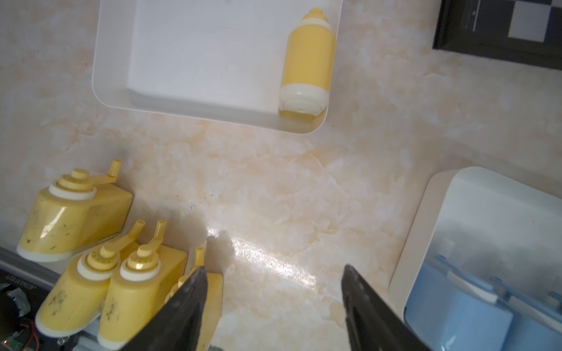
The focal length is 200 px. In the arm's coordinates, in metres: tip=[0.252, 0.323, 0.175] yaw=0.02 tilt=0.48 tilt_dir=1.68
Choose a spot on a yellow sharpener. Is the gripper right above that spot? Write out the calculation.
Yellow sharpener: at (73, 304)
Spot straight below the gripper: (282, 212)
Error right in the picture ~ -0.191 m
Error up in the picture ~ -0.066 m
Picture right, in the arm's axes = (cos(yaw), sin(yaw)) = (cos(0.02), sin(0.02)) = (1.000, 0.020)
Picture up, in the arm's axes = (-sin(yaw), cos(yaw)) = (-0.020, 1.000)
Move = error right * picture right + error up * picture up = -0.191 * (1.000, 0.020) + (-0.066) * (-0.020, 1.000) = (-0.190, -0.070) m
Target = tip + move = (0.252, 0.323) + (-0.190, -0.070) = (0.062, 0.253) m
Length of the move = sqrt((-0.190)**2 + (-0.070)**2) = 0.202 m
Lined up (within 0.02 m)? 0.202 >= 0.02, so no
